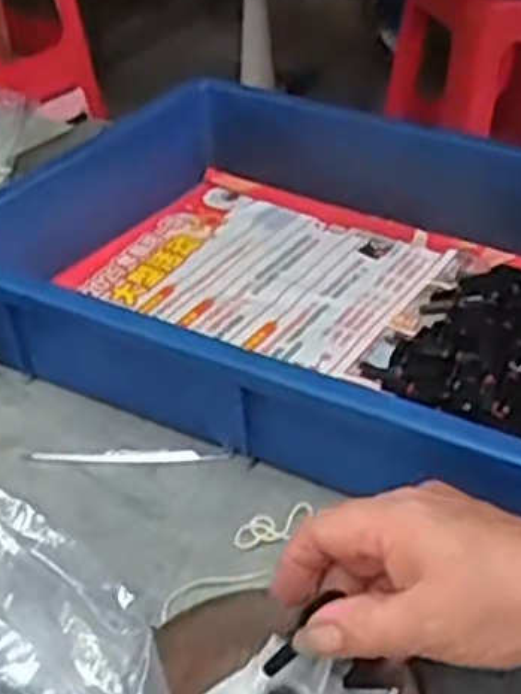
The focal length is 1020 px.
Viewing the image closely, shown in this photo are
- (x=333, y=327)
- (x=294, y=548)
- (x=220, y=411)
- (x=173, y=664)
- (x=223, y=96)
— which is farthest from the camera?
(x=223, y=96)

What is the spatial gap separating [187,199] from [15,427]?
264 mm

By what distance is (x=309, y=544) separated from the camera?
14.87 inches

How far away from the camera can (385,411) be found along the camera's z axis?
44.6 cm

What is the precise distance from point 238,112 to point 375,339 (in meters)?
0.24

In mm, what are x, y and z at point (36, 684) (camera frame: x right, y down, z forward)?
(-69, 105, 321)

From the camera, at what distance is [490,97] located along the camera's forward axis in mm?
2061

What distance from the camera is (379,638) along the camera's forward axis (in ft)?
1.16

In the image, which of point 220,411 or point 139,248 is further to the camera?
point 139,248

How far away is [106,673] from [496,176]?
0.47 m

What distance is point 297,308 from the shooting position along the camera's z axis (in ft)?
2.09

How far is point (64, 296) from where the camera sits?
0.53 meters

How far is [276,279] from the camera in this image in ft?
2.21

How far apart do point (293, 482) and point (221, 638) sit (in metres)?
0.11

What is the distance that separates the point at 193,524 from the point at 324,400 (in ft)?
0.32

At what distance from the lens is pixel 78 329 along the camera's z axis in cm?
53.1

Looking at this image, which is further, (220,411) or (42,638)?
(220,411)

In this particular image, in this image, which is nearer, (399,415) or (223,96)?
(399,415)

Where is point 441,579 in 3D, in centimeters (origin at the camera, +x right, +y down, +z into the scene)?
(6.1, 7.9, 34.1)

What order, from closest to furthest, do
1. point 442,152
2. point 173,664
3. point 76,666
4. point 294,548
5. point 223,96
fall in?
point 76,666 → point 294,548 → point 173,664 → point 442,152 → point 223,96

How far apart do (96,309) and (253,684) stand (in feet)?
0.67

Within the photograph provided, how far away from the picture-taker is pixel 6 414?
0.58 metres

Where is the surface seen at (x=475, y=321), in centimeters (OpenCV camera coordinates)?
(12.3, -1.4, 58.0)
